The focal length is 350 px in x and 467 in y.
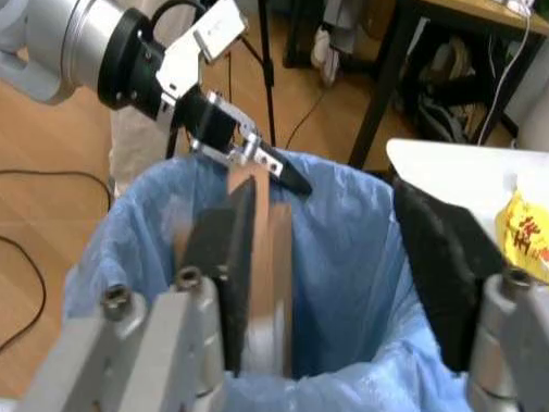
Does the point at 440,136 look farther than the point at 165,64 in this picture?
Yes

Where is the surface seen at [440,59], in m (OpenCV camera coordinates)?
(1.036, -0.683, 2.127)

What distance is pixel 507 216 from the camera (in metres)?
0.363

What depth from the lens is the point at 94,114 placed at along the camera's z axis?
142.2 cm

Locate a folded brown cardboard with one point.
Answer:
(275, 265)

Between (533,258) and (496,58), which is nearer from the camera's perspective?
(533,258)

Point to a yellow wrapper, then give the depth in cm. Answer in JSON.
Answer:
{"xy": [535, 244], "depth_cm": 35.3}

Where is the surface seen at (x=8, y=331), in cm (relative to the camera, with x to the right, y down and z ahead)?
(-67.0, 23.6, 91.0)

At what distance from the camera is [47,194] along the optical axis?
1.164 metres

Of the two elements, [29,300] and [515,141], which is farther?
[515,141]

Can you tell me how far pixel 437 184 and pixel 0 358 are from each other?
3.325 ft

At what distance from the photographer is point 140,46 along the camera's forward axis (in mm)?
320

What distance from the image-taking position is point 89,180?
48.70 inches

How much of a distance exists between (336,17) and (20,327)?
1.816 m

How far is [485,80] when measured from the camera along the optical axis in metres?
2.066

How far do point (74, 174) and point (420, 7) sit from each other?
4.201 ft

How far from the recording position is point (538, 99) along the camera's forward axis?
6.665 ft

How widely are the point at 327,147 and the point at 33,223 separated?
4.284 ft

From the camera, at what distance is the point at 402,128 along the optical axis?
7.194 feet
